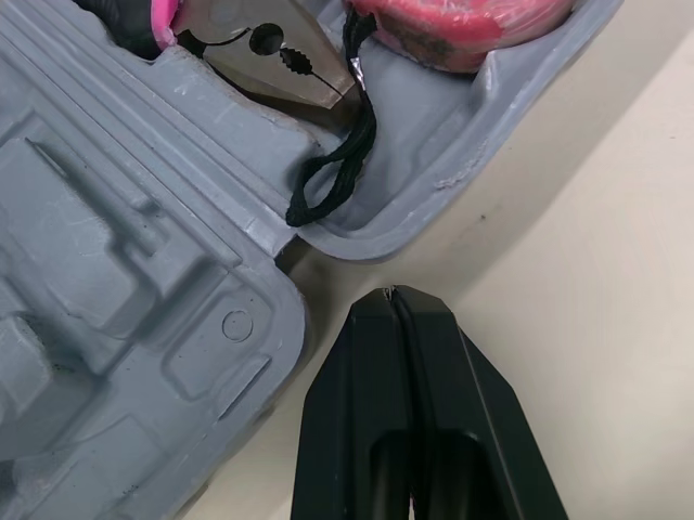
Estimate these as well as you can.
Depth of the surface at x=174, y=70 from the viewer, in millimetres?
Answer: Roughly 116 mm from the viewpoint.
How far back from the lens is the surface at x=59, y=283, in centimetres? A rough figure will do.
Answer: The surface at x=59, y=283 sits about 11 cm away.
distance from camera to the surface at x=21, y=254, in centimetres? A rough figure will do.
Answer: I'd say 12 cm.
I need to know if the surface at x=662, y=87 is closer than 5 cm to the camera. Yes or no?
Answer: no
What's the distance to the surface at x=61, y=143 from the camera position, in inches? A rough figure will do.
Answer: 5 in, roughly.
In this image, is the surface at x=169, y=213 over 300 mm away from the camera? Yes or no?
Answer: no
